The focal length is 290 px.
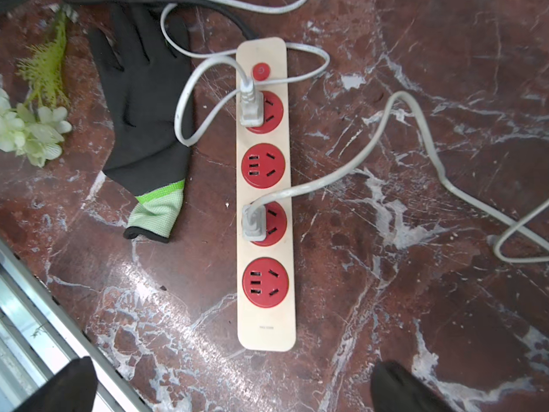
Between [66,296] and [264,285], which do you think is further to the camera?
[66,296]

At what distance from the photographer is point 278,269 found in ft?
0.775

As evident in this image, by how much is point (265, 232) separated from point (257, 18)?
21.2 centimetres

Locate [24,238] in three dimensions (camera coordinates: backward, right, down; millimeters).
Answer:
(-283, -272, 33)

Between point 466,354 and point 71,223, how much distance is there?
0.370 metres

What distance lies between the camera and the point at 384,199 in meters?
0.271

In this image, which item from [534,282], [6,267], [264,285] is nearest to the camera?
[264,285]

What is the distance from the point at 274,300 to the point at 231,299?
0.051 m

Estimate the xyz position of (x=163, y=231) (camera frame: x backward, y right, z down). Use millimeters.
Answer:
(-254, -102, 22)

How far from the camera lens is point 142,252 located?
27.4 centimetres

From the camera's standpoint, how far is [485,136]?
0.274 m

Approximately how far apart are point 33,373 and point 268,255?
26.3cm

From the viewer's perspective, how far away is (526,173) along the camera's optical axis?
0.882 ft

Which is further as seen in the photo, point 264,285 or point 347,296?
point 347,296

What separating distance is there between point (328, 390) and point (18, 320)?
1.015 ft

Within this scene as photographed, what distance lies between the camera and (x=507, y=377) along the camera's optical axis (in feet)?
0.817

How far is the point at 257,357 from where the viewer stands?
25.7 cm

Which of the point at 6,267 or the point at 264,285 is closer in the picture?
the point at 264,285

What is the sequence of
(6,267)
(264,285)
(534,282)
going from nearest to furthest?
(264,285), (534,282), (6,267)

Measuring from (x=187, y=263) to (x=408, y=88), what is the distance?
250 millimetres

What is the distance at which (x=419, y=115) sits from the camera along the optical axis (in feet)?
0.908

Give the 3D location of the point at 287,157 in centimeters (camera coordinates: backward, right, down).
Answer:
(-25.1, 0.8, -3.8)

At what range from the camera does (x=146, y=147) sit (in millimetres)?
271
